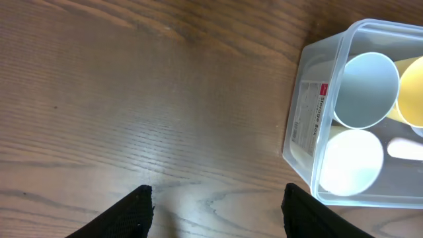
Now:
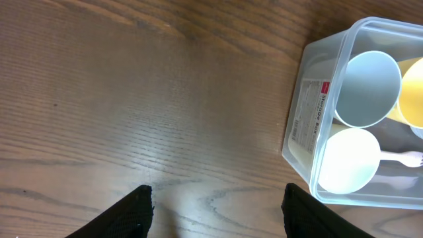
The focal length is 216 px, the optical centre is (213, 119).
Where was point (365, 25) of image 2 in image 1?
[361, 27]
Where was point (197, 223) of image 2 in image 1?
[197, 225]
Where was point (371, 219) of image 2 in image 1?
[372, 221]
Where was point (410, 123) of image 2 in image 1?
[409, 122]
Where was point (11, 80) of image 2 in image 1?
[12, 83]
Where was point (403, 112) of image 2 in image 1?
[402, 112]
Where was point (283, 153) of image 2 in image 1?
[283, 155]
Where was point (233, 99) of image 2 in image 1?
[233, 101]
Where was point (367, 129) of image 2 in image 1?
[367, 129]
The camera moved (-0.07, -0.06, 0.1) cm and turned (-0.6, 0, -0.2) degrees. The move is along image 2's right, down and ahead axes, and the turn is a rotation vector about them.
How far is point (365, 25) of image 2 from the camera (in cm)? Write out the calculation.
Match in image 1: (361, 27)
Lens distortion: small
With the camera's turn undone = (361, 27) rotated by (0.6, 0, 0.2) degrees = (362, 25)
Shift in x = 362 - 365 = -3 px, too small to triangulate
Depth: about 18.9 cm
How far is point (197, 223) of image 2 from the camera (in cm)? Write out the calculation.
Match in image 1: (197, 225)
Lens distortion: small
With the camera's turn undone = (197, 225) rotated by (0.6, 0, 0.2) degrees = (197, 222)
Shift in y = 222 - 223 = -1 px, too small to triangulate
Depth: about 32.0 cm
